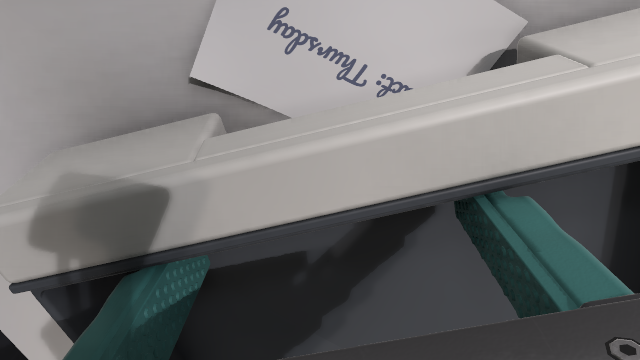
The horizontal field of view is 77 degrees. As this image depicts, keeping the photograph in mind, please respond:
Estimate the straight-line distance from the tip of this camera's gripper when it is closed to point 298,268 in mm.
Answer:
44

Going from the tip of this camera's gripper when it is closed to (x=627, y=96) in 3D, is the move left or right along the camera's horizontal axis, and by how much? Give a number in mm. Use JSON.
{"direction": "right", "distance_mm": 77}

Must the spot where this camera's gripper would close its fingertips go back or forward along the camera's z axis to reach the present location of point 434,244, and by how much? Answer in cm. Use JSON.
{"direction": "forward", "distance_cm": 3.0}

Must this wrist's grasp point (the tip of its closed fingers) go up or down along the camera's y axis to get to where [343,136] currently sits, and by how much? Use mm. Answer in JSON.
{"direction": "up", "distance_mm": 26}

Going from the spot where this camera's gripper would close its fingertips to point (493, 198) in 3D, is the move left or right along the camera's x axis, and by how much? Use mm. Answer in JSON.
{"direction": "right", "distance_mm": 49}

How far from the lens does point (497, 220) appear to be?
107 millimetres

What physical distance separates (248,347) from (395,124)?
6.28 inches

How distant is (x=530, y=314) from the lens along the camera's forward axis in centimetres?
9.3

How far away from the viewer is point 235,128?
16.9 cm

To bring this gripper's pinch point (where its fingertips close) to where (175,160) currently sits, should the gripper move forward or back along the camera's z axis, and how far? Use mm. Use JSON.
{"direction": "back", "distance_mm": 35}

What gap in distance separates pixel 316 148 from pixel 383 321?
5.27 inches

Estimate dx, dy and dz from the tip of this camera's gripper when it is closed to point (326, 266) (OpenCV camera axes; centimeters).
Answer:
(0.2, 2.6, 3.4)

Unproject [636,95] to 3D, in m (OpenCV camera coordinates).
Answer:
(0.080, -0.021, 0.102)

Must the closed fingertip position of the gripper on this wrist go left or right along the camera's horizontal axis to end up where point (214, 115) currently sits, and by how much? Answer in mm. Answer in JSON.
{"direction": "left", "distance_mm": 40}

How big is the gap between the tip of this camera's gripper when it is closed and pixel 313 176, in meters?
0.046

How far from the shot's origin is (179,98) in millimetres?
162

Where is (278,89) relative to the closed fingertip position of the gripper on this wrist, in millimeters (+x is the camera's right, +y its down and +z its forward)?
(-18, -51, 9)

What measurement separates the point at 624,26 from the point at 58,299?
20.5 centimetres

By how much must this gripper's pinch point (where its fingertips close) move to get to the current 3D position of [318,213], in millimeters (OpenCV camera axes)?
(-2, -5, -37)

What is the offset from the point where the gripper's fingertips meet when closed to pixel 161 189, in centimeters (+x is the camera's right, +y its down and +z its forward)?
(-4.5, -1.2, -4.3)
